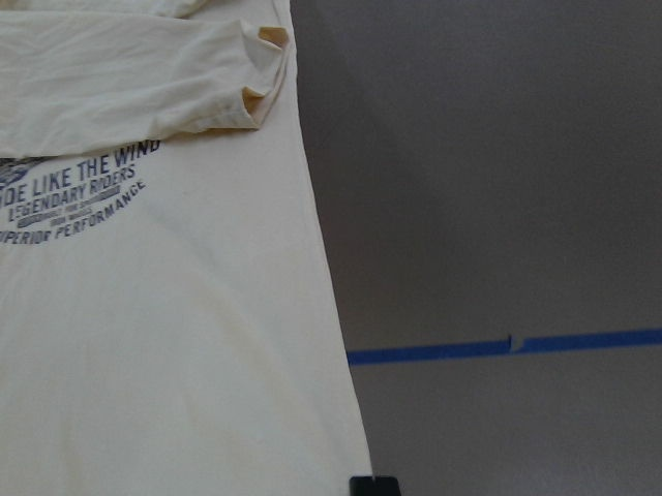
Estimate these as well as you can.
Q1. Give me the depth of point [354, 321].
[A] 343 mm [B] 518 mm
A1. [A] 343 mm

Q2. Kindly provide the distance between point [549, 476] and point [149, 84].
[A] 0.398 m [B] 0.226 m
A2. [A] 0.398 m

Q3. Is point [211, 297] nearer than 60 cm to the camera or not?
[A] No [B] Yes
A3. [B] Yes

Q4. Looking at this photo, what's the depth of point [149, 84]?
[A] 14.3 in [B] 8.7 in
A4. [A] 14.3 in

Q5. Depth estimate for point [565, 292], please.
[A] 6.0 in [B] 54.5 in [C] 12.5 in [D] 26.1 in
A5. [C] 12.5 in

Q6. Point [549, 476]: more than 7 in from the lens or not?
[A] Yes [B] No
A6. [A] Yes

